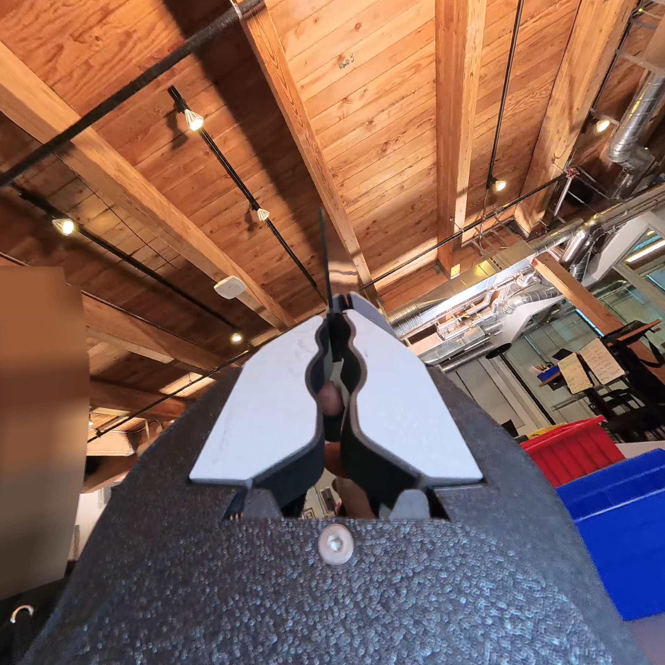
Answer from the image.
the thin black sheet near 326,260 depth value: 7.0 in
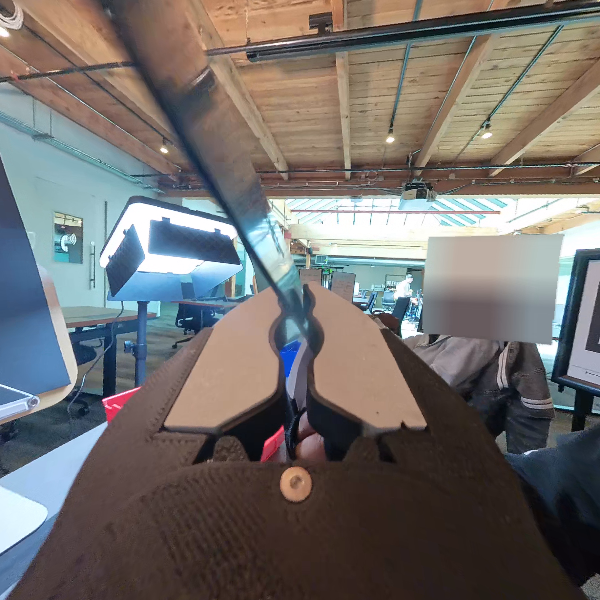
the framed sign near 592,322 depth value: 22.6 in
